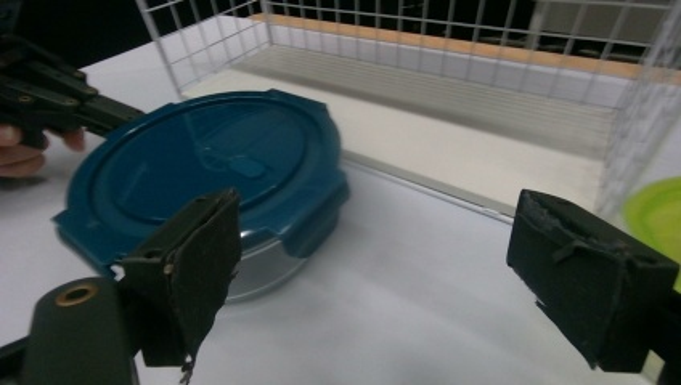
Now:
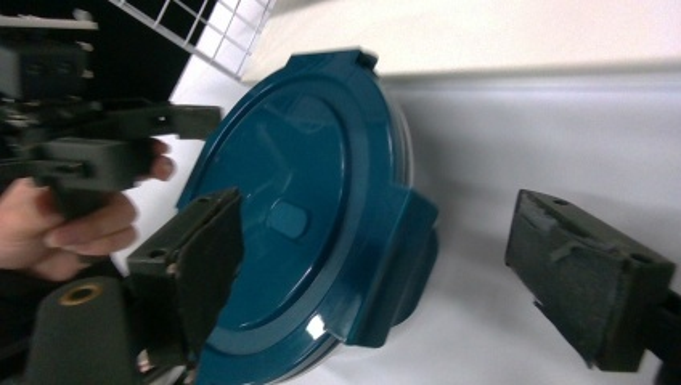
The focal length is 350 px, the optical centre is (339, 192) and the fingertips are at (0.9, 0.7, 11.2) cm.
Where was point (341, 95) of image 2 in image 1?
[306, 120]
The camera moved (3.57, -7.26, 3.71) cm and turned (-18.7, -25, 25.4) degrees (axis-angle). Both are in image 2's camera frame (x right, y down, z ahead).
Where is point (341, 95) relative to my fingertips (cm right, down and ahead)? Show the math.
In image 1: (306, 120)
Lens distortion: small
Corrected for the turn = (306, 120) rotated by (18.7, 25, -25.4) degrees = (403, -27)
Shift in y = -27 - 95 = -122 px
Pixels from centre = -27 - 192 = -219 px
Depth = (focal length * move down - pixels from centre * move ahead) / shift = (350 * (-7.26) - (-219) * 3.71) / (-122) = (-2541 - (-812.49)) / (-122) = -1728.51 / (-122) = 14.2 cm
Right of the camera = (x - centre x) * depth / focal length = (341 - 339) * 14.2 / 350 = 0.1 cm
Down from the camera = (y - centre y) * depth / focal length = (95 - 192) * 14.2 / 350 = -3.9 cm
Offset = (right, down, depth) - fingertips = (0.1, -3.9, 14.2) - (0.9, 0.7, 11.2) = (-0.8, -4.6, 3.0) cm
Between the fingers? no
